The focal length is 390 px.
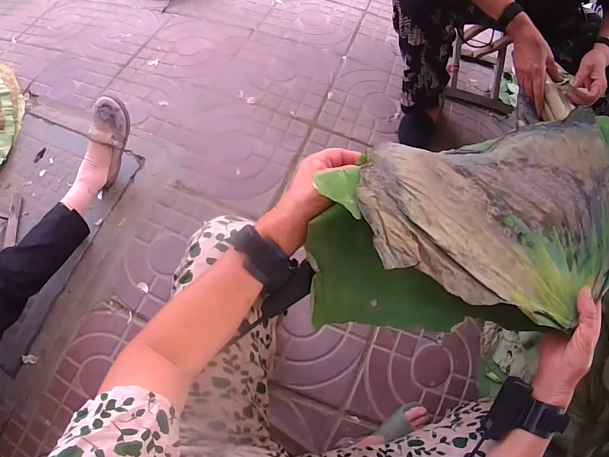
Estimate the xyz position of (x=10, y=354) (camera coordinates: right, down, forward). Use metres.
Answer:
(-0.655, 0.309, 0.654)

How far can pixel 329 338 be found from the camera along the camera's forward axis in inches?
30.23

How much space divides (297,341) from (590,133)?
2.152 feet

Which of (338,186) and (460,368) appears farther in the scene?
(460,368)

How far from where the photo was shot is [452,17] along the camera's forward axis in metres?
0.706

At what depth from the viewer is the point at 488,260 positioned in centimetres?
35.1

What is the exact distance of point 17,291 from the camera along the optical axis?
554mm

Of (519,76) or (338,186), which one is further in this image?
(519,76)

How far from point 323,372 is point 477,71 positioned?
1165 millimetres

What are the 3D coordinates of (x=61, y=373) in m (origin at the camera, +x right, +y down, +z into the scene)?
(-0.502, 0.325, 0.657)

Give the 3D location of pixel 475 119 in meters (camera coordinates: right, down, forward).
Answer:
(0.571, -0.339, 1.130)

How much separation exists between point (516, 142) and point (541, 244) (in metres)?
0.237

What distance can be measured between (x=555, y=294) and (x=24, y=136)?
1.283 m

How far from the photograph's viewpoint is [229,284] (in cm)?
34.5

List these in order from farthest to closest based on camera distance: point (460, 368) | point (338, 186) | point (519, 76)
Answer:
point (460, 368) → point (519, 76) → point (338, 186)

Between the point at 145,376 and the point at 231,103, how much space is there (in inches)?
33.65

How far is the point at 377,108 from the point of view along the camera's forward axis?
106.8 cm

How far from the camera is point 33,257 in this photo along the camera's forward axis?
0.600m

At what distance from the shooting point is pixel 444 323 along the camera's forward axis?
37.1 cm

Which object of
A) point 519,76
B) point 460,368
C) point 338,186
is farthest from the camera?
point 460,368

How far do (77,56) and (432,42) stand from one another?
1.112 meters

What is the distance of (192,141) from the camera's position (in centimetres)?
94.0
